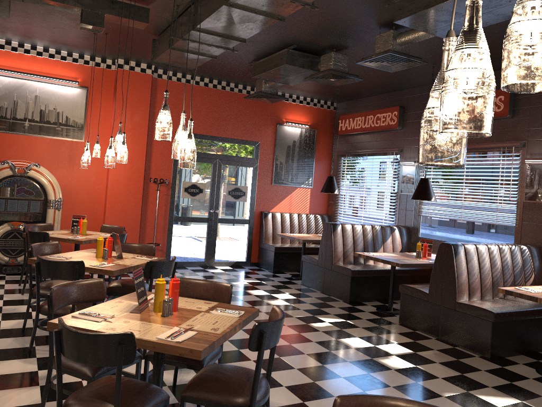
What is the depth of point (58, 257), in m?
4.66
